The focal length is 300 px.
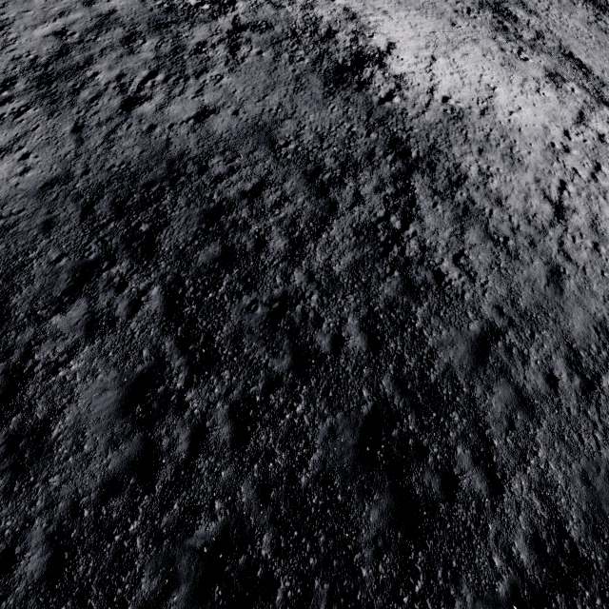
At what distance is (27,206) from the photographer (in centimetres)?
1002

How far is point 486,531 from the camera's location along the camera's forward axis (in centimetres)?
646

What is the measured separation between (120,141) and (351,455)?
532 inches

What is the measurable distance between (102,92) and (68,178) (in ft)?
16.3

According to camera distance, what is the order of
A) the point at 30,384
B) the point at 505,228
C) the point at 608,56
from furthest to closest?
the point at 608,56 → the point at 505,228 → the point at 30,384

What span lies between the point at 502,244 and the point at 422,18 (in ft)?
77.7

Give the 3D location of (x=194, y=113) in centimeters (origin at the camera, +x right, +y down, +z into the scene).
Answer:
(-461, -800, 1277)

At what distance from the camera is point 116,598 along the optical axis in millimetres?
5809

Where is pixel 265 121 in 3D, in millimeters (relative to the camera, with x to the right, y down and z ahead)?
(-1639, -7792, 12953)

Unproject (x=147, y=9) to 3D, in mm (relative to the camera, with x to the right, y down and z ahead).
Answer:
(-8380, -15671, 16203)

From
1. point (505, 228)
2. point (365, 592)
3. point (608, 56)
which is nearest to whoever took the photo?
point (365, 592)

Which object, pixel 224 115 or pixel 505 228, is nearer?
pixel 505 228

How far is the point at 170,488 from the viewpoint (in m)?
6.68

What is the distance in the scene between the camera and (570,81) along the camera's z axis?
71.6ft

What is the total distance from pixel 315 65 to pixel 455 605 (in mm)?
20921

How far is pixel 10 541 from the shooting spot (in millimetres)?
6168

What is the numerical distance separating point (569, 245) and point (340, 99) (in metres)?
11.5

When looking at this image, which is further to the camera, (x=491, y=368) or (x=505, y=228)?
(x=505, y=228)

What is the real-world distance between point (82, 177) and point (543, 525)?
16.5 m

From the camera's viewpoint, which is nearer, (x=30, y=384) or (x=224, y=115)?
(x=30, y=384)

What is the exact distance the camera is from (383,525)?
6.46m

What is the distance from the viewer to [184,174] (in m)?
11.1

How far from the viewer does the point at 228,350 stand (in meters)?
8.21
